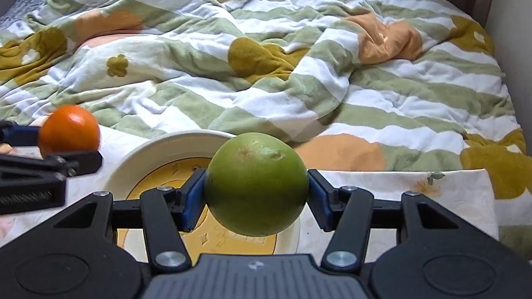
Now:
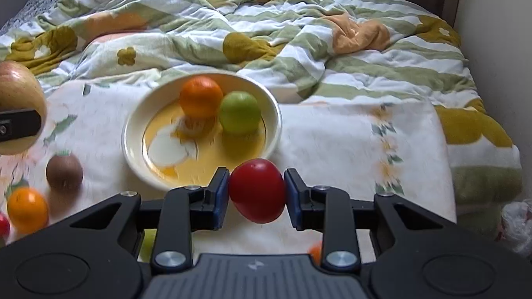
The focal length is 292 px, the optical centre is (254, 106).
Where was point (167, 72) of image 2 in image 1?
[163, 86]
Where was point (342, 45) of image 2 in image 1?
[369, 54]
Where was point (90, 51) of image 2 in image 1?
[79, 57]
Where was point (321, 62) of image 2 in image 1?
[345, 77]
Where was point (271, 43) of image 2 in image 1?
[286, 48]
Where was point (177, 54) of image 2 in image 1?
[174, 64]
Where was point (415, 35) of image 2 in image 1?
[449, 41]
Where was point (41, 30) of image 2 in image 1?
[30, 31]
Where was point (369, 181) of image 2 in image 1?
hidden
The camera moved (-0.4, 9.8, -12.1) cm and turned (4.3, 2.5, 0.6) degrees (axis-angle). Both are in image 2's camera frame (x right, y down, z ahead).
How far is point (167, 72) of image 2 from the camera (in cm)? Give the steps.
Same point in image 1: (163, 86)
Lens distortion: small
Without the rotation = (163, 86) rotated by (-4.3, -2.5, -0.6) degrees = (149, 109)
Parallax in y = 109 - 72 = 37 px
Pixels from centre = 109 - 106 = 3 px
Depth = (focal length * move down - pixels from centre * move ahead) / parallax = (292 * 9.8 - 3 * (-12.1)) / 37 = (2861.6 - (-36.3)) / 37 = 2897.9 / 37 = 78.3 cm
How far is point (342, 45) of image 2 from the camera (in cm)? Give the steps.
Same point in image 1: (369, 54)
Lens distortion: too large to triangulate
Depth by eye ~ 80.8 cm
